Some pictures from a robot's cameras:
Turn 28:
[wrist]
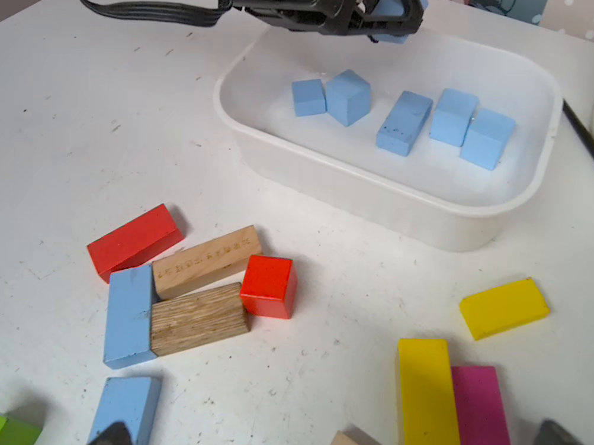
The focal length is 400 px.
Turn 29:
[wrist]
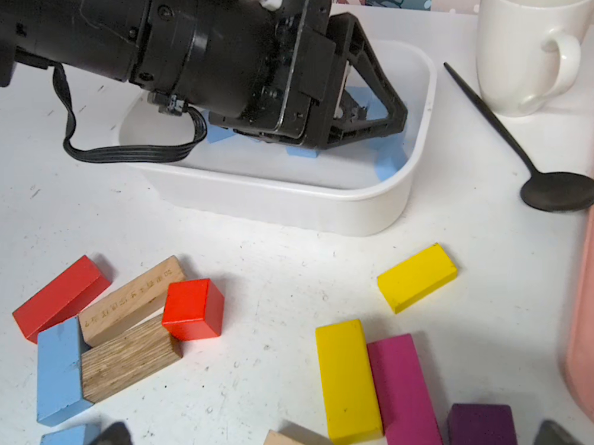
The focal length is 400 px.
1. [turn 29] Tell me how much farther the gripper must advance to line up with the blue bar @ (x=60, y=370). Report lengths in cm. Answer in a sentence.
Looking down the gripper's axis, the fingertips are behind the blue bar @ (x=60, y=370) by 12.8 cm.
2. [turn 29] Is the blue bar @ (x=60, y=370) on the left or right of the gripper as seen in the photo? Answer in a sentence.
The lateral correction needed for the blue bar @ (x=60, y=370) is to the left.
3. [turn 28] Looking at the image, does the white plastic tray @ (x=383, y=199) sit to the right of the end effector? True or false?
true
